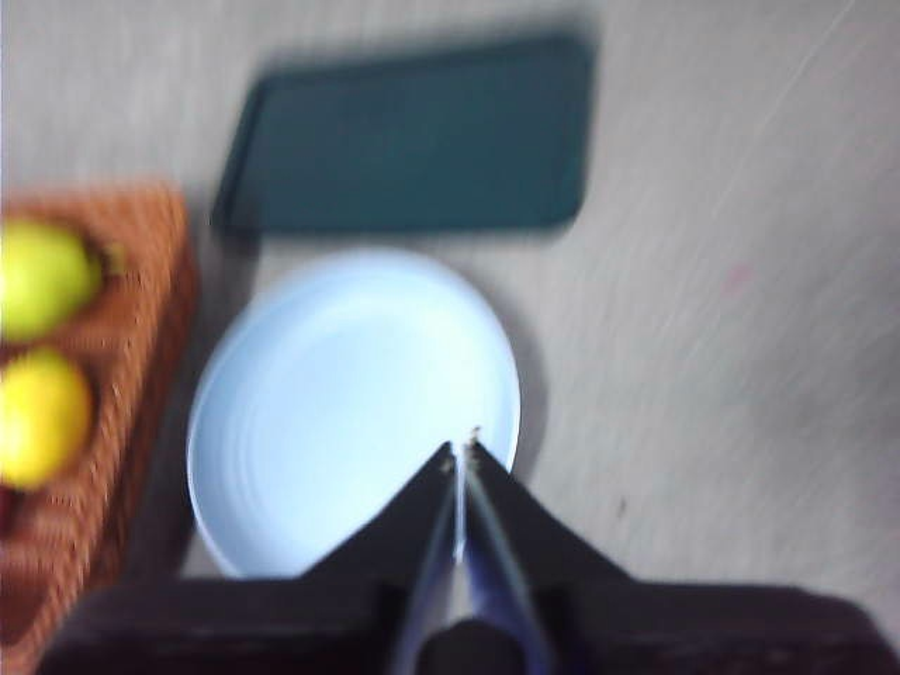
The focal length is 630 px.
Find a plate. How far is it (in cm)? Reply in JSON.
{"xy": [346, 408], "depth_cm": 37.4}
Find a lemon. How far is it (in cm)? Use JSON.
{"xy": [44, 416], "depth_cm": 38.9}
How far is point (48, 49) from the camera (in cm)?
60.3
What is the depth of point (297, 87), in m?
0.462
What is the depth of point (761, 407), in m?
0.301
